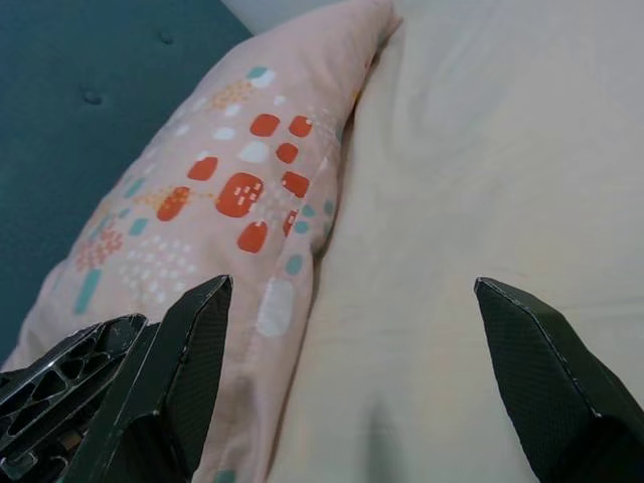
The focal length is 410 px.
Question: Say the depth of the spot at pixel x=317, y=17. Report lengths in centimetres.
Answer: ~52.7 centimetres

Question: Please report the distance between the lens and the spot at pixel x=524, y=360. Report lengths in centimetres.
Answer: ~8.7 centimetres

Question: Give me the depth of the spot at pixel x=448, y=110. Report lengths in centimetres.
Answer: ~35.4 centimetres

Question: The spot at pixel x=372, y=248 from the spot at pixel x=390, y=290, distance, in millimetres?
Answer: ~51 millimetres

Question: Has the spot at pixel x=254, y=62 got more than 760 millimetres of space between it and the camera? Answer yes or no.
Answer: No

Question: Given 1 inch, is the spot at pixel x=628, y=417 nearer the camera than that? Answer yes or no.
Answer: No

